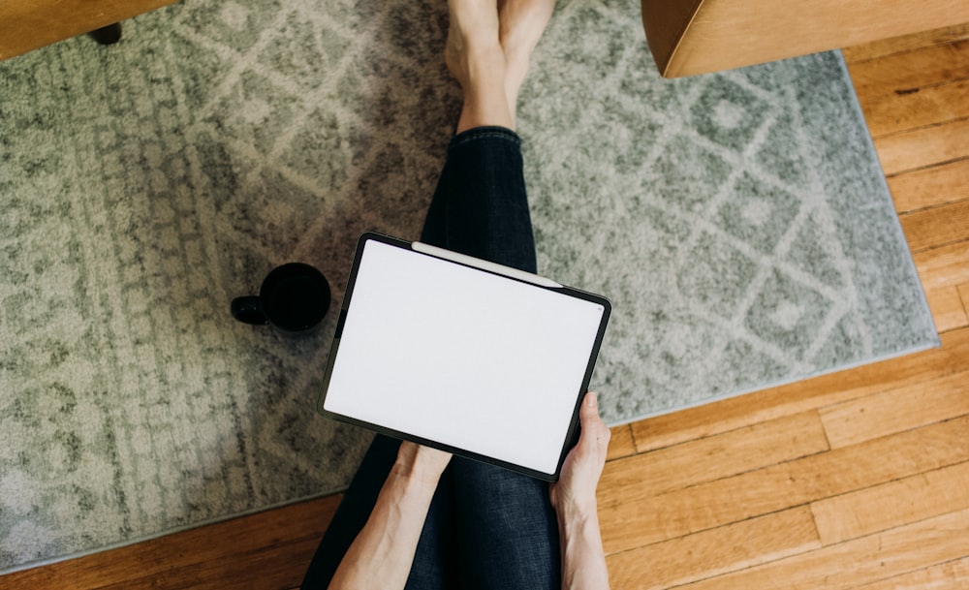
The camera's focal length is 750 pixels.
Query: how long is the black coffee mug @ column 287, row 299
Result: 13.5 cm, roughly.
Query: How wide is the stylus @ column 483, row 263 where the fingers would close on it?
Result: Something like 0.8 cm.
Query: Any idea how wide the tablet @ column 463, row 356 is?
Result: 27.1 cm
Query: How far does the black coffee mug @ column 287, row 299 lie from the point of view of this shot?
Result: Around 101.0 cm.
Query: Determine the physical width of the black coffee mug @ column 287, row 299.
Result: It measures about 9.1 cm.
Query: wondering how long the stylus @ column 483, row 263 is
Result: Best guess, 16.0 cm.
